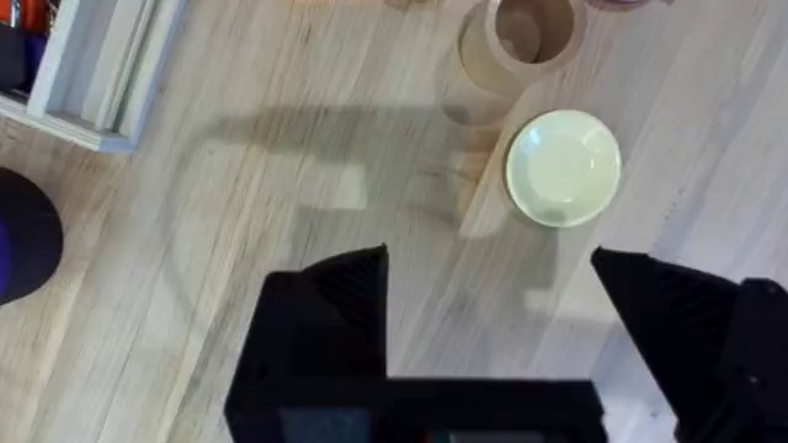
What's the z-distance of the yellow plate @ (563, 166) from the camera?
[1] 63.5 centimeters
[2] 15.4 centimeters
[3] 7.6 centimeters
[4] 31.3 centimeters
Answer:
[4] 31.3 centimeters
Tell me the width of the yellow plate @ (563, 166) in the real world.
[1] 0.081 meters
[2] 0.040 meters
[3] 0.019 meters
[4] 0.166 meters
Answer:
[1] 0.081 meters
